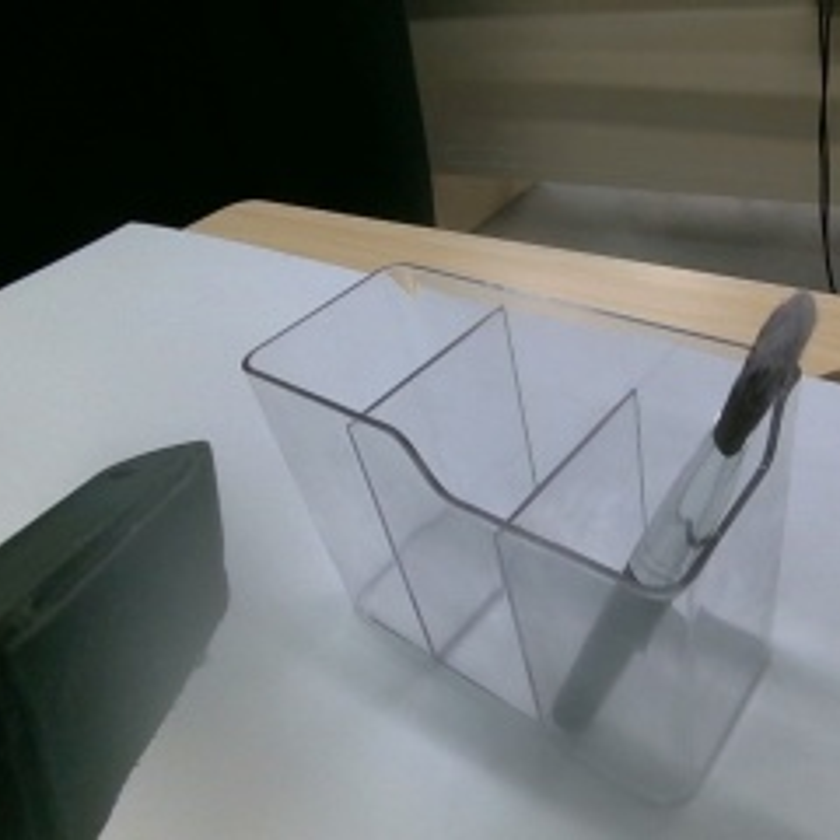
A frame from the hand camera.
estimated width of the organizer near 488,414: 14.8 cm
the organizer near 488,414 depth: 22.0 cm
